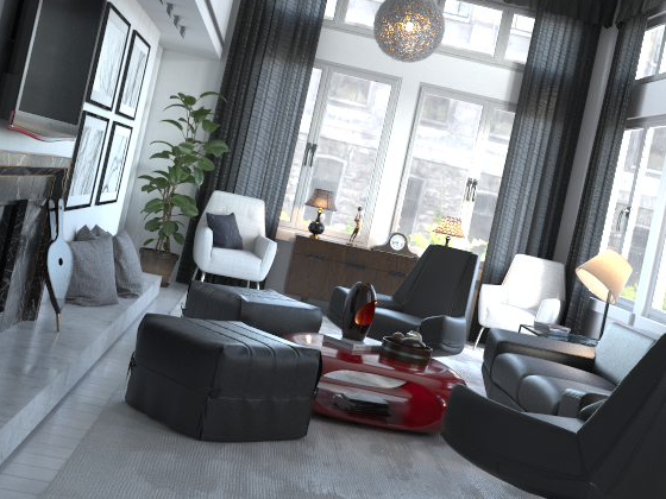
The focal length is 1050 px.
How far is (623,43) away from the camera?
8.53 m

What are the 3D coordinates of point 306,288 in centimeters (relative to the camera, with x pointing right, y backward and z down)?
(-21, -851, 31)

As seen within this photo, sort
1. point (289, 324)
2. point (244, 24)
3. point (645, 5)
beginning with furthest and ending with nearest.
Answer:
point (244, 24), point (645, 5), point (289, 324)

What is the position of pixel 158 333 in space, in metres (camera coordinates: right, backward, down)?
(-0.69, -4.25, 0.33)

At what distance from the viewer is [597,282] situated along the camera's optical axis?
6.70m

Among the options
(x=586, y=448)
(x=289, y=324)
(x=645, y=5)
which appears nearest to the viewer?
(x=586, y=448)

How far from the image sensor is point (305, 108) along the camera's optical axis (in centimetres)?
892

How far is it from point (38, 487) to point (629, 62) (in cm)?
645

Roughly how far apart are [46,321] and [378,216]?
174 inches

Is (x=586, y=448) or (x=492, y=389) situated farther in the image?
(x=492, y=389)

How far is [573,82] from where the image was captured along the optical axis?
8.90 m

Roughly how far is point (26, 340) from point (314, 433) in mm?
1258

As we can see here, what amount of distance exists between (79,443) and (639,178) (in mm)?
5526

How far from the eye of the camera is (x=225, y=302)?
222 inches

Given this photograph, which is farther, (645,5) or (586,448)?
(645,5)

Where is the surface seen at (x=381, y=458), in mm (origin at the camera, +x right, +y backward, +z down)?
(196, -4310, 837)

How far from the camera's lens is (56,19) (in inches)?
150

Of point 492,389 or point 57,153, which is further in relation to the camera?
point 492,389

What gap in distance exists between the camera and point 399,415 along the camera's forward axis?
5.21 m

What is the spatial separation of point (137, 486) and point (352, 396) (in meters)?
1.95

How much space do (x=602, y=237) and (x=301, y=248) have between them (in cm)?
239

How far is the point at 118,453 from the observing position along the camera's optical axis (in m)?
3.66

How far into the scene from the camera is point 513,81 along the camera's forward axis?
8993 mm
